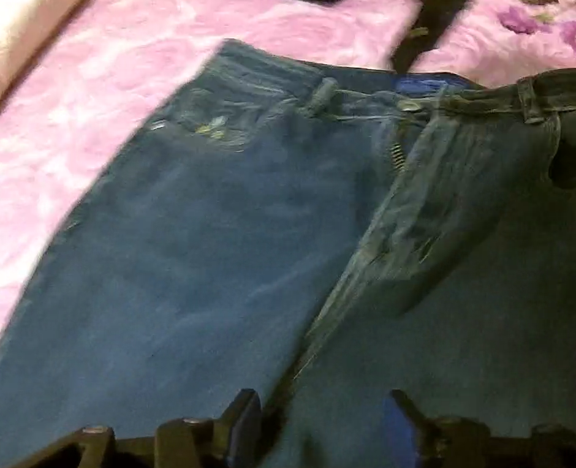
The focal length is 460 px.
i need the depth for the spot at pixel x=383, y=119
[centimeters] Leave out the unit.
30.7
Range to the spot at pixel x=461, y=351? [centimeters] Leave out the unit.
20.7
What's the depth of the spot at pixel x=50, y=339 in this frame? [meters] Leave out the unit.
0.281
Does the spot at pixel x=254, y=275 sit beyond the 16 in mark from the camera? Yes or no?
No
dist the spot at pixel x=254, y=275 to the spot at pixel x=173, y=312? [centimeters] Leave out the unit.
5.2
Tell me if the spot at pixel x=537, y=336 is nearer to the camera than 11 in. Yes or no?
Yes
